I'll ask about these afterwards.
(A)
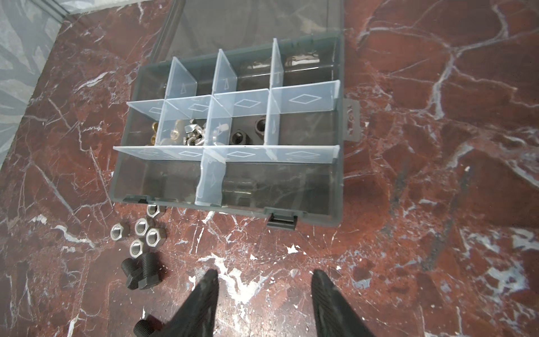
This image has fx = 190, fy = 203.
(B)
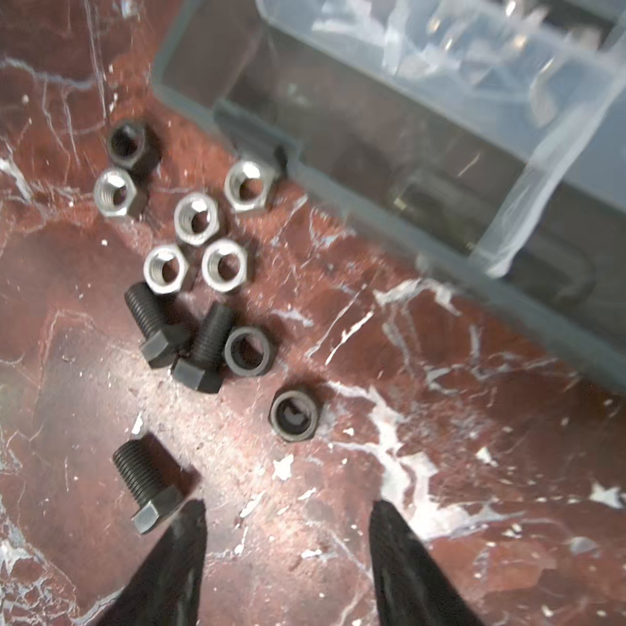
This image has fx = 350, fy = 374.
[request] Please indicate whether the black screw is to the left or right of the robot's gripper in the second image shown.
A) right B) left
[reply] B
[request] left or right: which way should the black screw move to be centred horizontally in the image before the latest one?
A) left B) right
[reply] B
